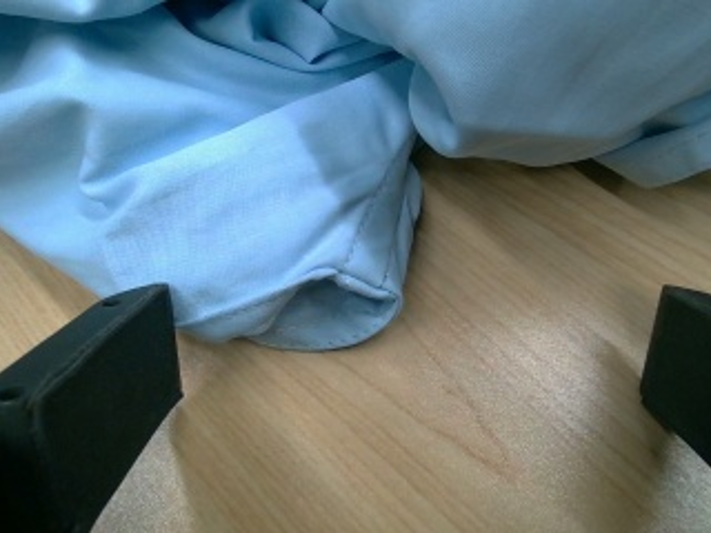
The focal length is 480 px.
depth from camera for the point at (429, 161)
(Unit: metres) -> 0.126
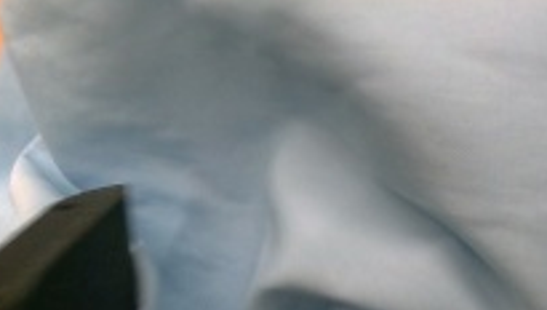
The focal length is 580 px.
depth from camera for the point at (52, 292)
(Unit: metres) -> 0.075
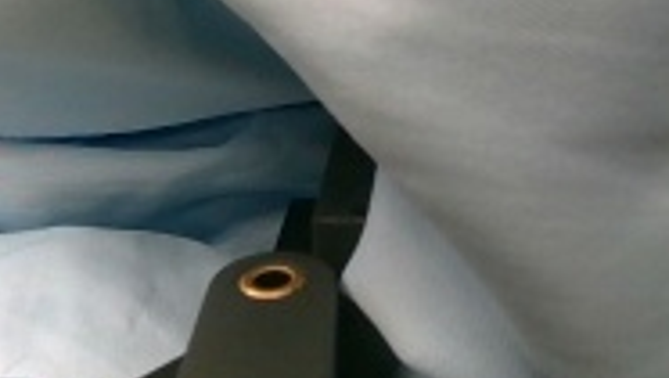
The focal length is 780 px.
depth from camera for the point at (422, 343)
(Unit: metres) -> 0.075
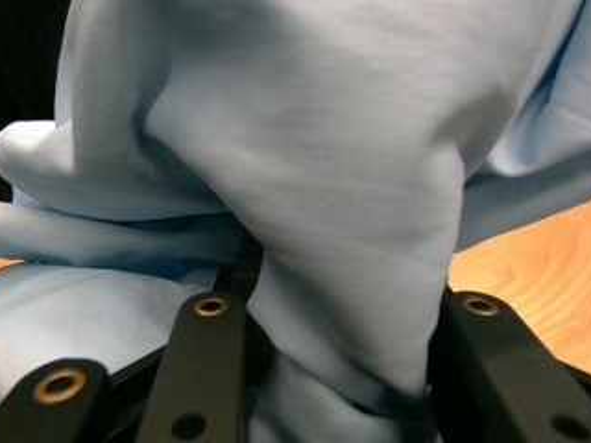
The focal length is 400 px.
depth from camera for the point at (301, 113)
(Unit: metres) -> 0.061
